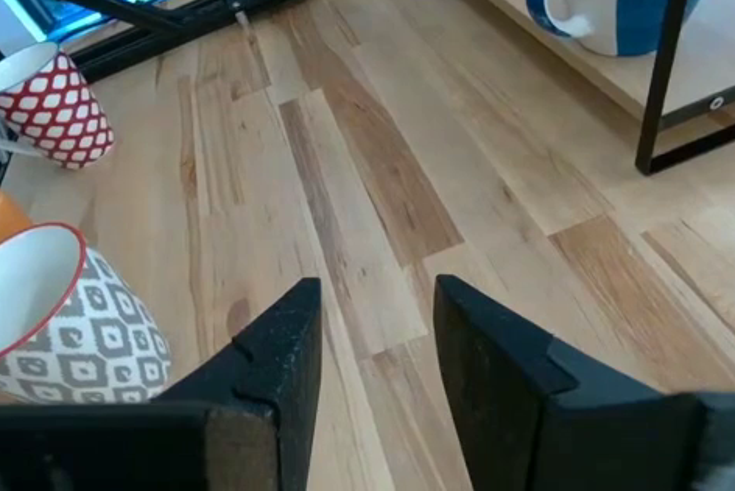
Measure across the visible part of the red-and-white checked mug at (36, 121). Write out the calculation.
Actual span ≈ 11.1 cm
Endpoints: (0, 61), (62, 165)
Apparent span = √((62 - 0)² + (165 - 61)²) = 121 px
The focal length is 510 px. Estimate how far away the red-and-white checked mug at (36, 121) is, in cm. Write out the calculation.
Distance from the camera = focal length × actual span / apparent span = 510 × 11.1 / 121 = 46.8 cm
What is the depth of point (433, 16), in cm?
50.8
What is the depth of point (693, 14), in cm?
32.2
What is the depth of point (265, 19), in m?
0.621
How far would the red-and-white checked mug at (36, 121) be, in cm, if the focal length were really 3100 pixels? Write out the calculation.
Distance from the camera = focal length × actual span / apparent span = 3100 × 11.1 / 121 = 284.4 cm
